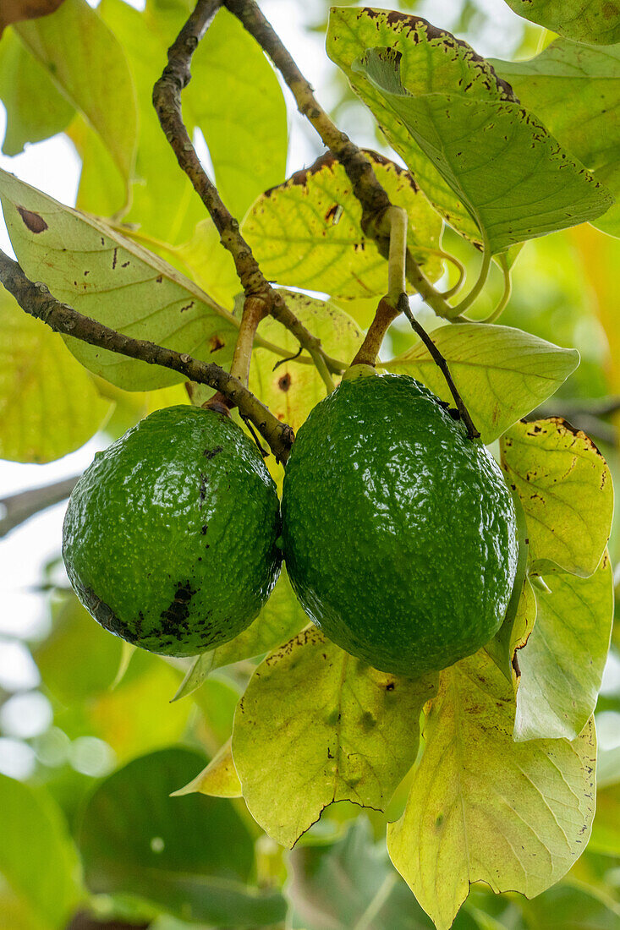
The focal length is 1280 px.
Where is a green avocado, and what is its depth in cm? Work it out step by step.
Location: (397, 528)
Opposite edges: (354, 380), (438, 668)
Size in the image = √((438 − 354)² + (668 − 380)²) = 300 px
True size ≈ 10.7 cm
Distance from the camera = focal length × true size ÷ size in the image = 1280 × 10.7 ÷ 300 = 45.7 cm
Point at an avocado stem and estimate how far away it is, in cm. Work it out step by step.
Location: (440, 364)
Opposite edges: (400, 296), (479, 437)
Size in the image = √((479 − 400)² + (437 − 296)²) = 162 px
True size ≈ 6.1 cm
Distance from the camera = focal length × true size ÷ size in the image = 1280 × 6.1 ÷ 162 = 48.2 cm
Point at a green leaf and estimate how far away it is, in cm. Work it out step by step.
Location: (462, 131)
Opposite edges: (333, 11), (565, 226)
Size in the image = √((565 − 333)² + (226 − 11)²) = 316 px
True size ≈ 12.0 cm
Distance from the camera = focal length × true size ÷ size in the image = 1280 × 12.0 ÷ 316 = 48.6 cm
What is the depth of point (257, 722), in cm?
52.7
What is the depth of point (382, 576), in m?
0.445
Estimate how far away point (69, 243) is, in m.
0.517
